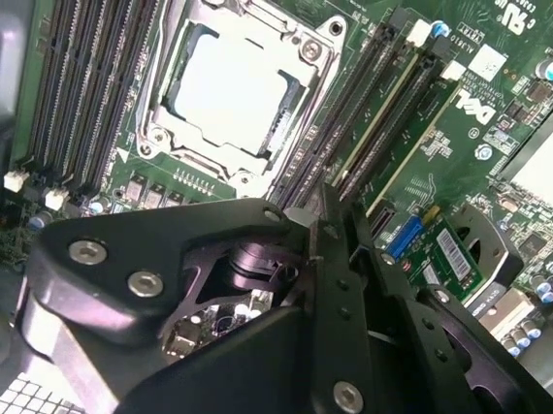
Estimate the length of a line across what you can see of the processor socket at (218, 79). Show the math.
Physical size ≈ 6.9 cm
Opposite edges: (168, 60), (312, 115)
Apparent size = √((312 − 168)² + (115 − 60)²) = 154 px
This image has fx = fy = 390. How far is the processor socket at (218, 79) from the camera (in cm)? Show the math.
Distance = focal length × physical size ÷ apparent size = 390 × 6.9 ÷ 154 = 17.5 cm
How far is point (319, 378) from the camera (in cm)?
6.6
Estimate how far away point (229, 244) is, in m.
0.100
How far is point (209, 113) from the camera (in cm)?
17.9
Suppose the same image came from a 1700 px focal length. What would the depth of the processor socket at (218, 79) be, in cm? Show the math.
Distance = focal length × physical size ÷ apparent size = 1700 × 6.9 ÷ 154 = 76.2 cm
